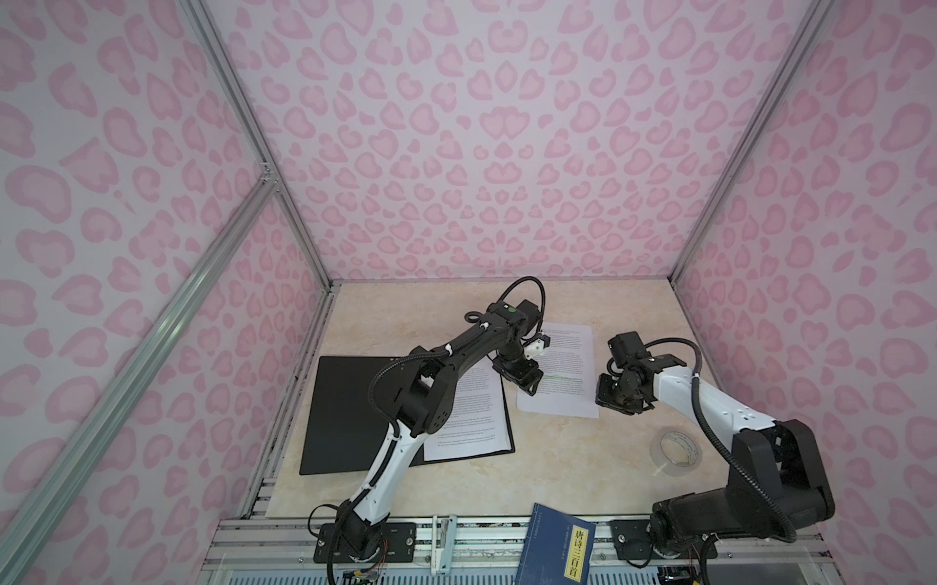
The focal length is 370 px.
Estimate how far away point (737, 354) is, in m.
1.004
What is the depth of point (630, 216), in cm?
108.7
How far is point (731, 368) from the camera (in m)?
1.025
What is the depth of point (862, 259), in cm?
67.4
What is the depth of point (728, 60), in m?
0.788
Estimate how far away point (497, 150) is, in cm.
93.4
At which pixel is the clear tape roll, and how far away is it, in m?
(668, 457), 0.822 m
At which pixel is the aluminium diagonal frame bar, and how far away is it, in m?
(111, 405), 0.519 m
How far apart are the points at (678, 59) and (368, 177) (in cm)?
77.4
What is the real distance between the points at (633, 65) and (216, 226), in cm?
96.2
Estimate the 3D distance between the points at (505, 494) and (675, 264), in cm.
91.8
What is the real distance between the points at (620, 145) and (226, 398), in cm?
111.0
